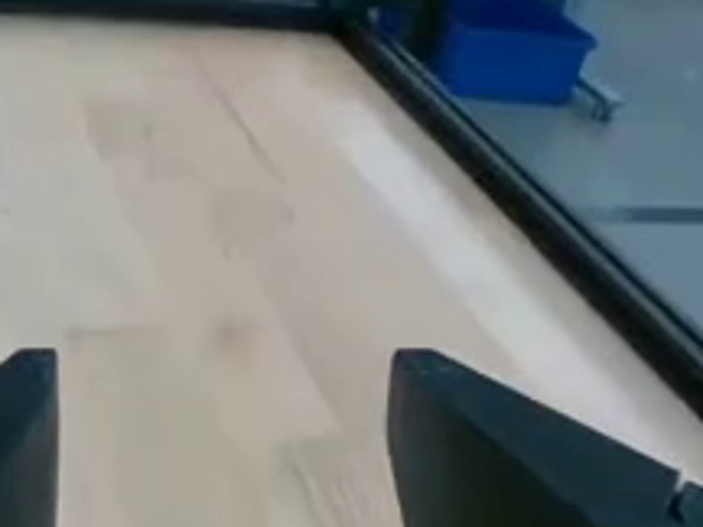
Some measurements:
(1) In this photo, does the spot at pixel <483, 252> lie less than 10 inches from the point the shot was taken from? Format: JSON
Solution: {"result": false}
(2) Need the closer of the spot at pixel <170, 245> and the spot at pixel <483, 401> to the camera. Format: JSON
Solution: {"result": "spot at pixel <483, 401>"}
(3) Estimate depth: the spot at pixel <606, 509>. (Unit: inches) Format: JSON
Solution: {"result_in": 3.0}
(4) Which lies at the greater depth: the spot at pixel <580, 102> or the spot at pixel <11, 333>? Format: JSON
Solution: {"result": "spot at pixel <580, 102>"}
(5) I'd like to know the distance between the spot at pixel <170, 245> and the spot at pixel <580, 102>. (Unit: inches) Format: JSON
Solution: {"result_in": 105.4}
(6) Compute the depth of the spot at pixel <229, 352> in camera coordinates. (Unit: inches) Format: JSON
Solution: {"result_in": 16.3}
